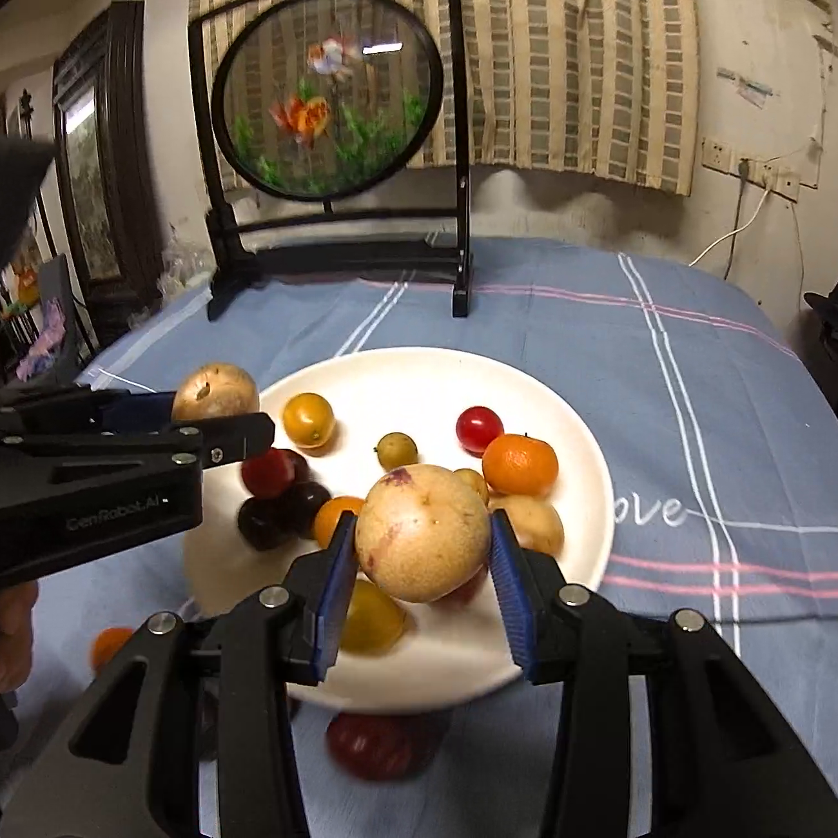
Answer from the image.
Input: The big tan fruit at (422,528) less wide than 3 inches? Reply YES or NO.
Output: YES
